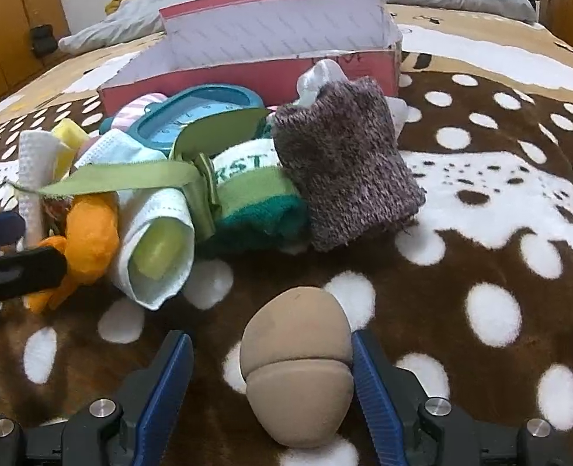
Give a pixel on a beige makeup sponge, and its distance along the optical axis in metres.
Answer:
(299, 368), 0.102 metres

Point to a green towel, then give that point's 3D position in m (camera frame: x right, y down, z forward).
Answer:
(254, 203), at (-0.013, -0.013, 0.150)

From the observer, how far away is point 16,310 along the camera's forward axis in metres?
0.153

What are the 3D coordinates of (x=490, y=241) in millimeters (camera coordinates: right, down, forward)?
(101, 3, 158)

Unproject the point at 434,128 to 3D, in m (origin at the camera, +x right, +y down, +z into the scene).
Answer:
(0.110, -0.077, 0.243)

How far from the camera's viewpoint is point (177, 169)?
0.158 meters

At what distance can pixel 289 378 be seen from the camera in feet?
0.330

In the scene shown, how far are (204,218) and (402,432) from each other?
4.39 inches

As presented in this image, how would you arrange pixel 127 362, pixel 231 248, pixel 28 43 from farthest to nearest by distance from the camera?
1. pixel 28 43
2. pixel 231 248
3. pixel 127 362

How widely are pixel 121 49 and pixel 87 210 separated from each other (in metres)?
0.943

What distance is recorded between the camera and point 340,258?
0.538ft

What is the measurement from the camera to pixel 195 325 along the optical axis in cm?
14.8

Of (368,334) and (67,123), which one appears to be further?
(67,123)

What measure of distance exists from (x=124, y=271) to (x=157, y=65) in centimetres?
35.6

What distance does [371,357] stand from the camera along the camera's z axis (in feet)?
0.316

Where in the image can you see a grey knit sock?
(343,162)

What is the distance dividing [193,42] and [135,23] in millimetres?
879

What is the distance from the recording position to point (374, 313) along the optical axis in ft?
0.460

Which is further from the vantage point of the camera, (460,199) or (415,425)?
(460,199)

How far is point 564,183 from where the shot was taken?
198 mm
